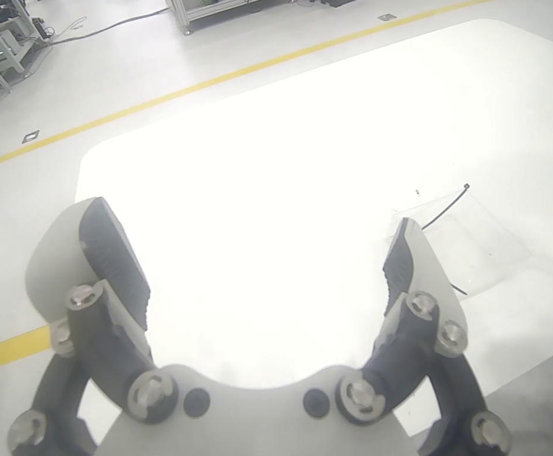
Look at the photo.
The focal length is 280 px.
### how far away is the surface at 23,75 from the camera in this shot
A rough figure will do.
About 274cm.

### checking depth order, the surface at 403,31 or the surface at 522,122 nearer the camera?
The surface at 522,122.

### quick check: the surface at 497,366 or the surface at 262,140 closer to cam?
The surface at 497,366.

### distance from camera to the surface at 450,259? A rough figure will do.
About 32cm.

### Estimate the real-world distance between the surface at 450,259 and the surface at 403,31. A rough figure will do.
About 248cm.

### Tell me the distance from the viewpoint to the surface at 237,336. A rough figure will do.
About 30cm.

